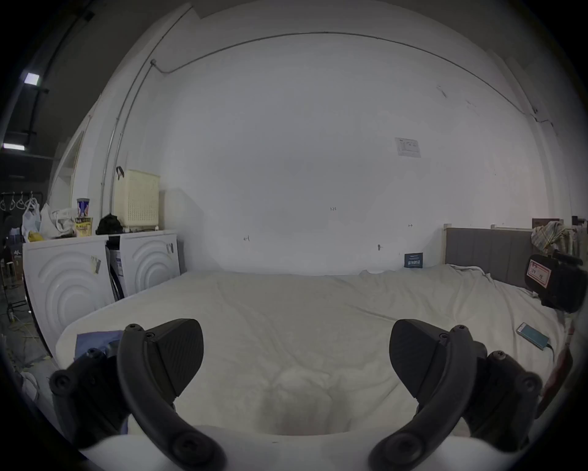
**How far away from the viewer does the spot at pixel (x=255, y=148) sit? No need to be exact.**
123 cm.

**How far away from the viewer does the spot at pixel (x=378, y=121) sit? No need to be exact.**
111 cm.

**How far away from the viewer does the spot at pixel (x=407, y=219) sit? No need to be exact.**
114 cm.

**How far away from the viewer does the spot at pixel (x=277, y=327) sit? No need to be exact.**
52 cm.

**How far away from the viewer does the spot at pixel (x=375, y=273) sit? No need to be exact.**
118 cm.

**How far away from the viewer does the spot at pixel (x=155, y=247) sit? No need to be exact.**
98 cm.

